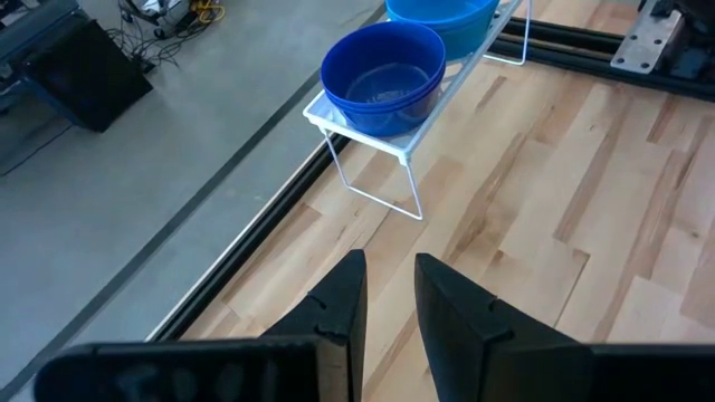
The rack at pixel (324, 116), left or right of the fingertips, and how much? Approximately 5.1 centimetres to the left.
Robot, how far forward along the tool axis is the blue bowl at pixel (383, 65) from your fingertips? Close to 33.2 centimetres.
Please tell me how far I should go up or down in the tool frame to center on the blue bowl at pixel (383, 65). Go 6.4 centimetres up.
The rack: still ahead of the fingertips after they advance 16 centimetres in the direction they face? Yes
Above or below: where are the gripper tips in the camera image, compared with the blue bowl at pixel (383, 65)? The gripper tips appear below the blue bowl at pixel (383, 65) in the camera image.
